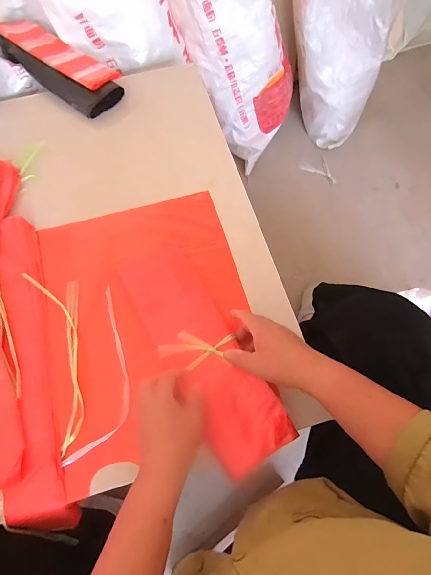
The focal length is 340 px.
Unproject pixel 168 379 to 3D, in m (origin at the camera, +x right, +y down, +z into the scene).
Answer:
(-0.062, 0.120, 0.441)

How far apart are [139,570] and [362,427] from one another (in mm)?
260

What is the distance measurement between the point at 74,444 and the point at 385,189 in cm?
111.7

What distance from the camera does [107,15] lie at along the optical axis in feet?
2.28

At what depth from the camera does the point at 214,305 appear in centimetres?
51.8

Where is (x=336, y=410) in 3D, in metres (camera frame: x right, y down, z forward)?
(0.138, 0.141, 0.385)

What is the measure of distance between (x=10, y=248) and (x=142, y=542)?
47.6 centimetres

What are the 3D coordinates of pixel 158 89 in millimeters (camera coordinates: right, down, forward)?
(-119, -408, 698)

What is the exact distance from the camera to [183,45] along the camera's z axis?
816 millimetres

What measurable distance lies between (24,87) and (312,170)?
34.12 inches

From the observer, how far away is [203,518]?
2.682 ft

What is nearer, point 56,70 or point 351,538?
point 351,538

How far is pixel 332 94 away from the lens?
1.05m

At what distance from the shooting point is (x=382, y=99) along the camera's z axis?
49.42 inches

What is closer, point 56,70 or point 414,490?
point 414,490

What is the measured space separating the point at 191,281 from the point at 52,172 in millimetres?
370

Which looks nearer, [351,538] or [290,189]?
[351,538]

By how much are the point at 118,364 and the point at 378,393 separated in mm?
353

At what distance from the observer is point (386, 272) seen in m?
1.03

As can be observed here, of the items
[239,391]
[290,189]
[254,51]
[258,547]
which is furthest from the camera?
[290,189]

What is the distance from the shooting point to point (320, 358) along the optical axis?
1.334 feet

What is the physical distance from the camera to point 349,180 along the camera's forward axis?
1.13 m

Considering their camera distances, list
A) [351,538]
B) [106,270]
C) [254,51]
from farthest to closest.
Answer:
[254,51]
[106,270]
[351,538]
